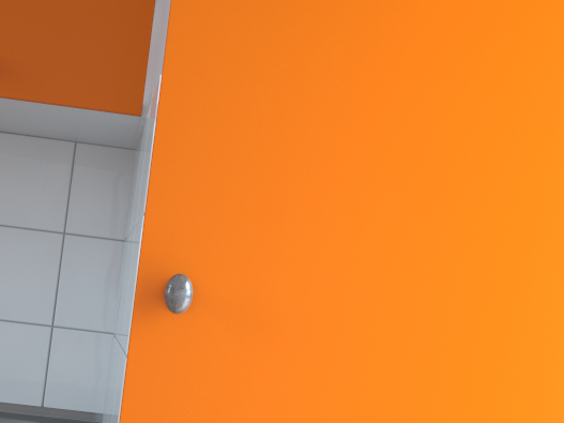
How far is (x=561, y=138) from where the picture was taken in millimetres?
1026

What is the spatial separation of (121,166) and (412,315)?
3.36ft

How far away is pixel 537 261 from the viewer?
101 centimetres

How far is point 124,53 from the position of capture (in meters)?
1.55

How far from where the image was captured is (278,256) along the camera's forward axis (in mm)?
981

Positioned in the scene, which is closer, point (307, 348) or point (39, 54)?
point (307, 348)

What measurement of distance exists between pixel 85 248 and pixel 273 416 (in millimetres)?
981

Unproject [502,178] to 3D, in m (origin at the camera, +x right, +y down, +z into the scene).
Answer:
(0.22, -0.03, 1.02)

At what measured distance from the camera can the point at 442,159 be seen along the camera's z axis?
101 centimetres

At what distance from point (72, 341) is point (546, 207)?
43.2 inches

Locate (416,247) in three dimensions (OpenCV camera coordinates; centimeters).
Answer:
(14, 4, 100)

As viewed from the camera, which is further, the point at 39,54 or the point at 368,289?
the point at 39,54

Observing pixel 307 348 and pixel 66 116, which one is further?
pixel 66 116

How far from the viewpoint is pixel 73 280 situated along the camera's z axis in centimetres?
185

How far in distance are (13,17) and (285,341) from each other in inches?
32.6

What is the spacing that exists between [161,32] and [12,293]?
640mm

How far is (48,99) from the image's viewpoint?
59.6 inches

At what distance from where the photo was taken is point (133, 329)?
0.96m

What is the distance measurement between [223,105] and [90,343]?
38.8 inches

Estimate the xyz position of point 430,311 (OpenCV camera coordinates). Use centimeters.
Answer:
(15, 10, 99)

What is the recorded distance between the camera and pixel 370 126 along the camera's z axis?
1.01 m
